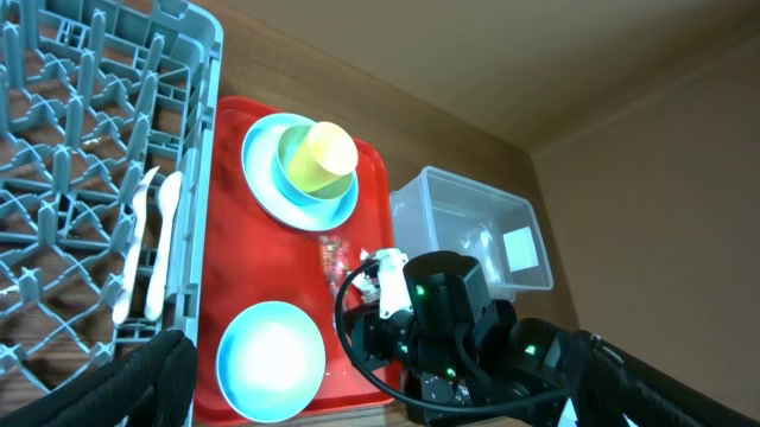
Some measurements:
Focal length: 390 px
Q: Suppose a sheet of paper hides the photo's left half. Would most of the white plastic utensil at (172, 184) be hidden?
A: yes
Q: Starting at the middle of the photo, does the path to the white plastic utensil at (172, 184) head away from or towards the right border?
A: away from
